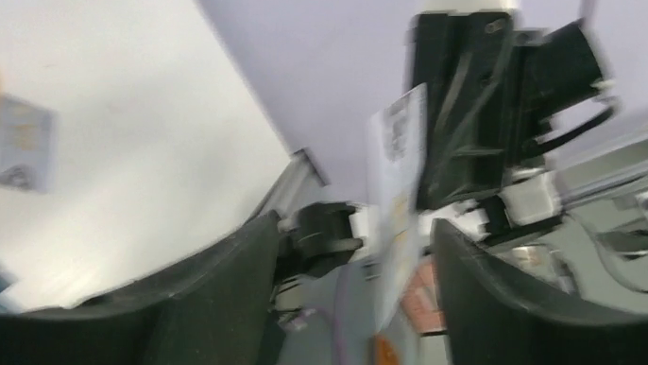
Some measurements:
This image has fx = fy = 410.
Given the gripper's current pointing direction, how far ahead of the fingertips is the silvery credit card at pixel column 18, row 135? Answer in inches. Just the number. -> 6.4
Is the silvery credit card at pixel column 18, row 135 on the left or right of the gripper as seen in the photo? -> left
